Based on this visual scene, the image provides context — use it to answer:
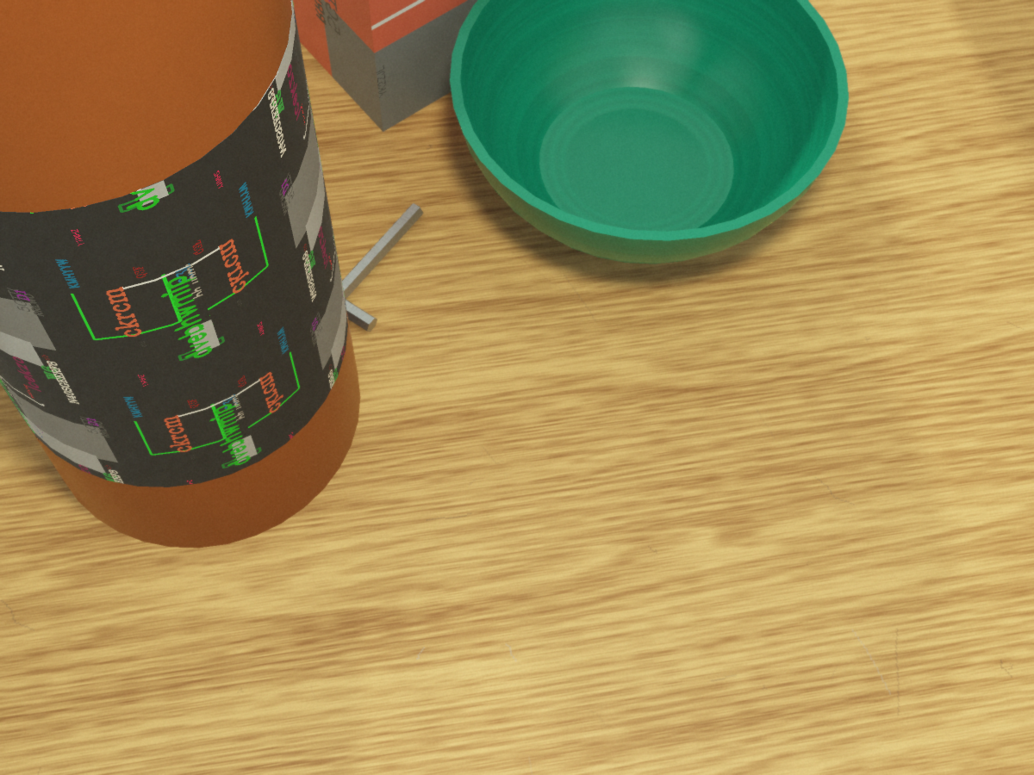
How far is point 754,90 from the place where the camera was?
43.7 centimetres

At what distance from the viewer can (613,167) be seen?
0.44 metres

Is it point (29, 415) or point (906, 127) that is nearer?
point (29, 415)

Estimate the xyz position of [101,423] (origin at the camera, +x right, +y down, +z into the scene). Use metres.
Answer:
(-0.093, 0.008, 0.313)

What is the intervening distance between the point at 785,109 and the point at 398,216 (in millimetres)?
123

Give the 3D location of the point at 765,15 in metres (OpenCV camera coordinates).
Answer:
(0.076, -0.114, 0.428)

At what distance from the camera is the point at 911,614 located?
372 mm

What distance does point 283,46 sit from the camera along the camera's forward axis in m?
0.26

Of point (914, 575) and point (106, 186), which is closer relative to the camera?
point (106, 186)

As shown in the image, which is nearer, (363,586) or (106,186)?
(106,186)

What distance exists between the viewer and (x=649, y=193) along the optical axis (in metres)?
0.43

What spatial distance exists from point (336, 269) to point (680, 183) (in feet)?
0.45

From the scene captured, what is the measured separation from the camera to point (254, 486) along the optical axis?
0.36 meters

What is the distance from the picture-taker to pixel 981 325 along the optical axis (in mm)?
416

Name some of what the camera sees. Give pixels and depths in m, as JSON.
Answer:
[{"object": "bowl", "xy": [649, 117], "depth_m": 0.446}]

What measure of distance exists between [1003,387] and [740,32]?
0.444 ft

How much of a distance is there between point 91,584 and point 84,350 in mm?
110

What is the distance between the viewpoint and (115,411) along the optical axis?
1.010 feet
